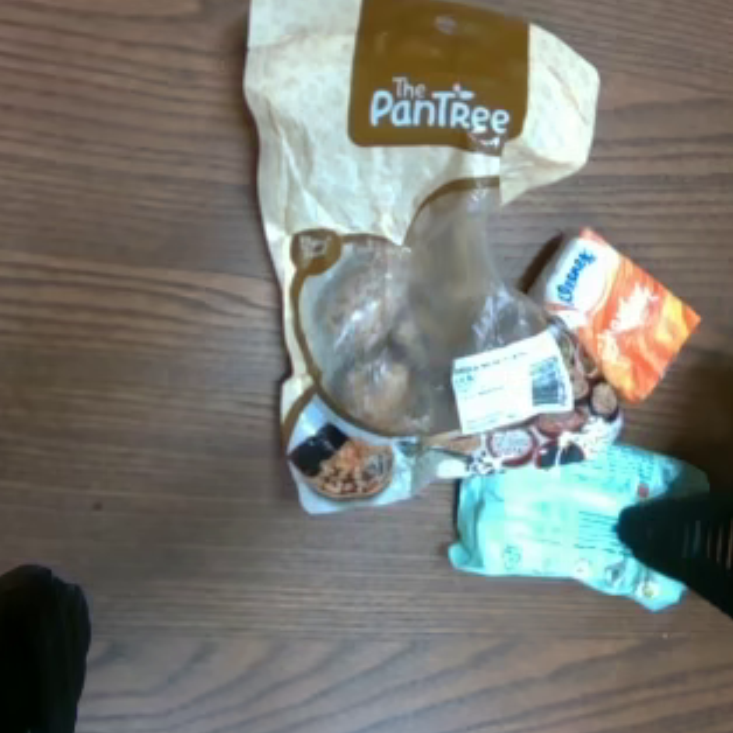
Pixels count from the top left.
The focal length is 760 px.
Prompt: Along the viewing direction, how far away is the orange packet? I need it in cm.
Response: 35.0 centimetres

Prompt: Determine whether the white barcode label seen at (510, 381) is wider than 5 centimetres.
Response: no

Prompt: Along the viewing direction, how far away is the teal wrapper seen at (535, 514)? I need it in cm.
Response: 34.2 centimetres

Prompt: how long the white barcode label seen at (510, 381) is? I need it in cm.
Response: 4.7 centimetres

